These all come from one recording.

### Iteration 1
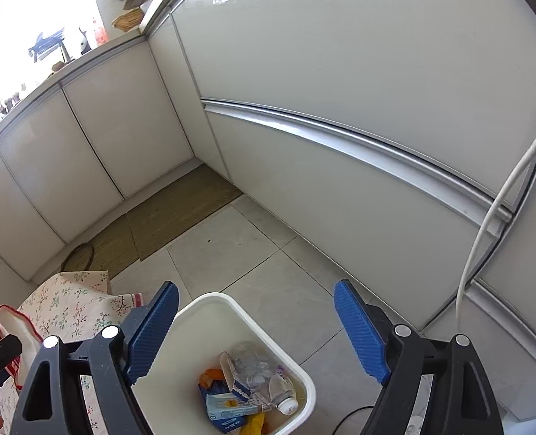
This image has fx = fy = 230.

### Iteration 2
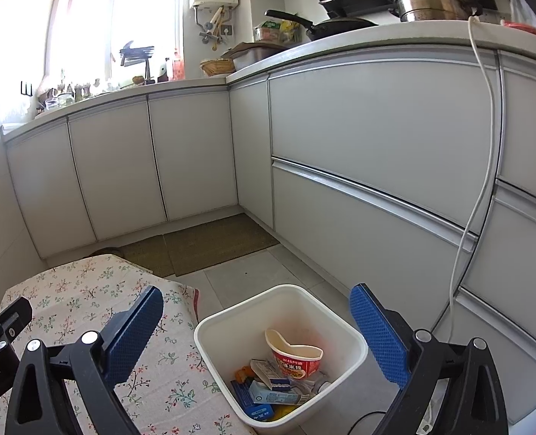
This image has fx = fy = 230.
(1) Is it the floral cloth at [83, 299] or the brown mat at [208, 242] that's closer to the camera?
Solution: the floral cloth
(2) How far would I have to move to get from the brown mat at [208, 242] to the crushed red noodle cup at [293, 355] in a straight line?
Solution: 32.6 in
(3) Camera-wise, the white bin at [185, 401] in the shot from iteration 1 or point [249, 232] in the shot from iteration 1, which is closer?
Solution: the white bin at [185, 401] in the shot from iteration 1
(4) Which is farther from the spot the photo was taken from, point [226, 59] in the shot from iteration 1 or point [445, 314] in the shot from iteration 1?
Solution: point [226, 59] in the shot from iteration 1
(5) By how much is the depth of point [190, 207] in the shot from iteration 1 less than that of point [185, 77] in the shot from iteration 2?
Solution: 16.8 in
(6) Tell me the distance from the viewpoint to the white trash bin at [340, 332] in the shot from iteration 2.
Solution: 13.6 in
